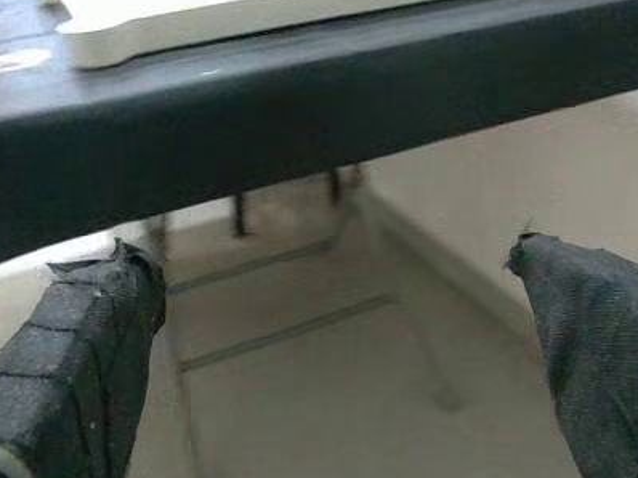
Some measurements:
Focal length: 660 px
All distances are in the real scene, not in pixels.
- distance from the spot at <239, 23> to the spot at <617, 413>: 25in
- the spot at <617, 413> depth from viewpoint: 3in
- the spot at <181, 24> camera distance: 25in
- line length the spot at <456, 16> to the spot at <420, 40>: 4in
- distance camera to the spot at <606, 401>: 3in
